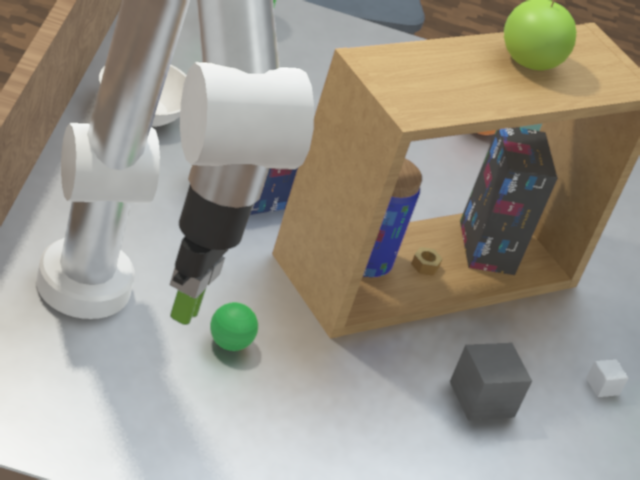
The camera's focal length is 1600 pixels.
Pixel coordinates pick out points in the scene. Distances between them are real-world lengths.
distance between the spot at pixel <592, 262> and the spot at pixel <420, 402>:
0.41 meters
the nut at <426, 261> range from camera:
1.99 meters
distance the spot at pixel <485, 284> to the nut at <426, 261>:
0.08 meters
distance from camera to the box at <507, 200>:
1.96 meters
